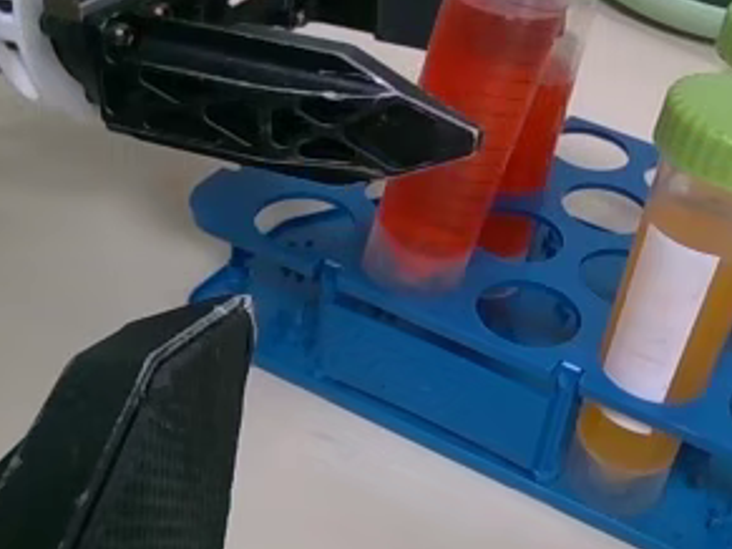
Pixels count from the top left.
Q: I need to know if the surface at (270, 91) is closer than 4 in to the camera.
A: No
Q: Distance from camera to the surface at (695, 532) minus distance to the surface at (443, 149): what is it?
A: 1.5 in
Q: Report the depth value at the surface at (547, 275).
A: 10.6 in
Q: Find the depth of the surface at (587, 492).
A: 9.9 in
